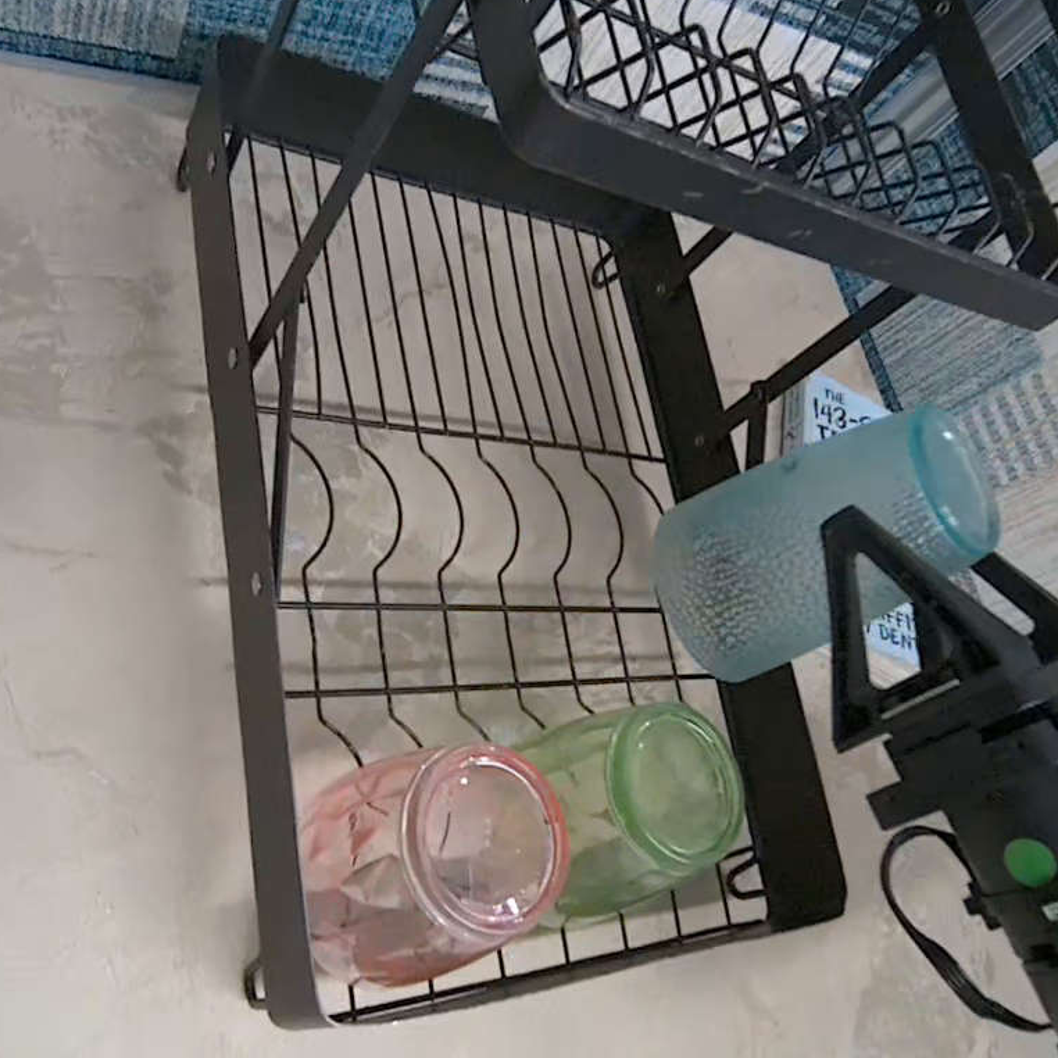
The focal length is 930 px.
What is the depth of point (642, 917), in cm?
46.6
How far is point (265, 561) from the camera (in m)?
0.36
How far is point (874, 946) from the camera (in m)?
0.55
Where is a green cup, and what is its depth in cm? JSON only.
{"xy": [646, 782], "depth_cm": 35.2}
